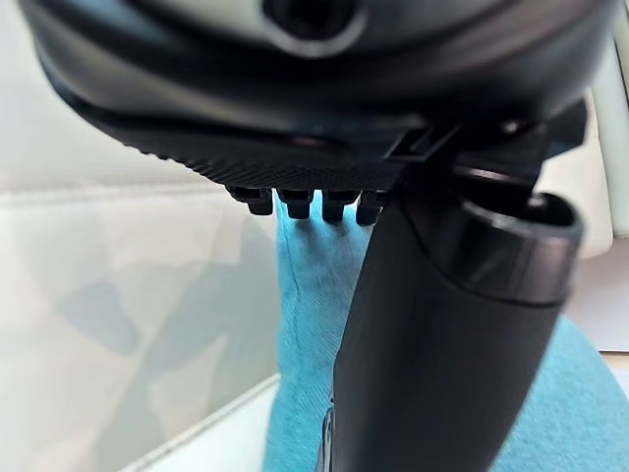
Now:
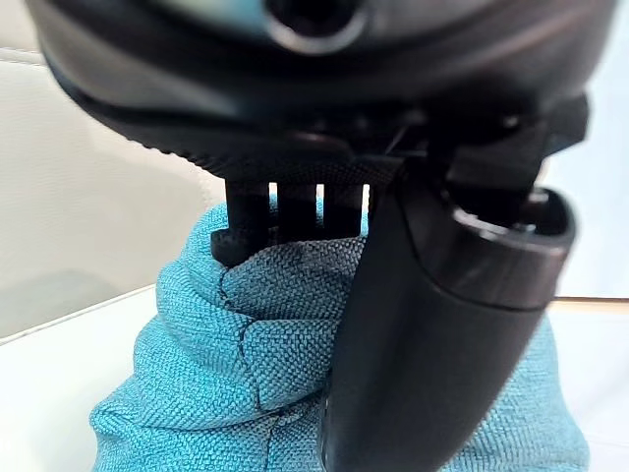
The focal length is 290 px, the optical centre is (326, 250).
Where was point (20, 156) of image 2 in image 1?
[228, 366]
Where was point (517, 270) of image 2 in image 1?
on the gripper
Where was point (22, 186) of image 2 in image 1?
[229, 394]
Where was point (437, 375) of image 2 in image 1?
on the gripper
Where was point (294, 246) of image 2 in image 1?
moved
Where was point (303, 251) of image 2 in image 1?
moved
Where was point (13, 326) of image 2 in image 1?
out of view
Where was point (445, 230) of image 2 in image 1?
on the gripper
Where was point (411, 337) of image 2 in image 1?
on the gripper
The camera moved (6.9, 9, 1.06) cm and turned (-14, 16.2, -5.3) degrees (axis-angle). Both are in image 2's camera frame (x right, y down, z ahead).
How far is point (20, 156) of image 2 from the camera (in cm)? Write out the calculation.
In image 1: (228, 366)
Lens distortion: too large to triangulate
Estimated depth ≈ 19.7 cm
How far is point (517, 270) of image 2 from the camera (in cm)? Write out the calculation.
In image 1: it moves with the camera, so can't triangulate
Estimated depth ≈ 4.3 cm
